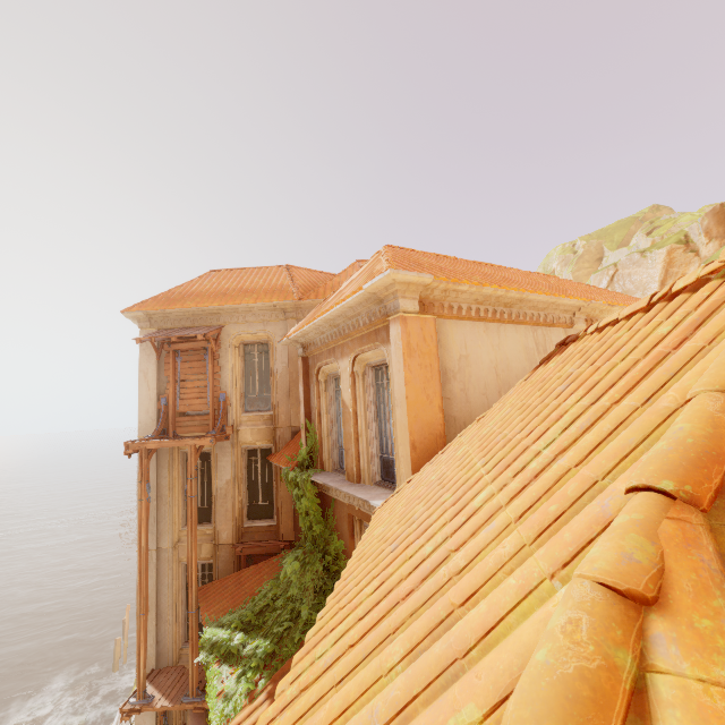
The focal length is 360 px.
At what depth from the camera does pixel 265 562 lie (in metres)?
11.6

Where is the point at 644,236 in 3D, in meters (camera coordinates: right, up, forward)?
(20.54, 9.22, 26.45)

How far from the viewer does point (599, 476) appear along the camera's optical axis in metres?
1.35

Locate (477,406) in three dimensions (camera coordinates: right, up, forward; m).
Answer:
(2.28, -0.86, 7.18)

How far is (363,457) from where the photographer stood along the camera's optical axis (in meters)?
8.20

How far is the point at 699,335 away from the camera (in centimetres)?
162

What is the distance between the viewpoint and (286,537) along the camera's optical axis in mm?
12453

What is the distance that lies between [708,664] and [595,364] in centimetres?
228

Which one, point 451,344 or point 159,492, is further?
point 159,492

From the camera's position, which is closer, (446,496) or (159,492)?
(446,496)

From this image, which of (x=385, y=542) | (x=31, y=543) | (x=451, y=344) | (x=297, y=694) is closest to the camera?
(x=297, y=694)

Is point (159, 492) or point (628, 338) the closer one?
point (628, 338)

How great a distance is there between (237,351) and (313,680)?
12.4 metres

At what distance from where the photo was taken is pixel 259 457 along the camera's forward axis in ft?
43.3

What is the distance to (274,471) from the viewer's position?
506 inches

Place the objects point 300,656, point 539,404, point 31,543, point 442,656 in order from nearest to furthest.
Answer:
1. point 442,656
2. point 300,656
3. point 539,404
4. point 31,543

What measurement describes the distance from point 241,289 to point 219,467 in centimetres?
666

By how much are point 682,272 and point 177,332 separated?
2242 cm

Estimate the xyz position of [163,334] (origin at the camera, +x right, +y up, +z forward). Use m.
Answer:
(-6.56, 0.92, 11.96)

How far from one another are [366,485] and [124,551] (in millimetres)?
80671

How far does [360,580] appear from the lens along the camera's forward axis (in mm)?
3006

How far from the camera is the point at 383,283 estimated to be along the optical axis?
6172 millimetres

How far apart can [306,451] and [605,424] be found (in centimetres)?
929
